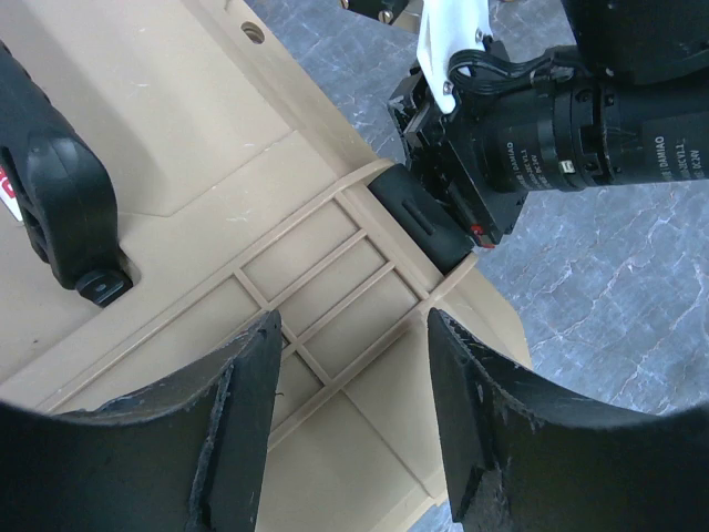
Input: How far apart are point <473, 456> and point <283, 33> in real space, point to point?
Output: 438 mm.
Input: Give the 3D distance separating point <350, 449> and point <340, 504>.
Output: 18 mm.
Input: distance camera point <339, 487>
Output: 144 mm.
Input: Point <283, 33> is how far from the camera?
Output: 423 mm.
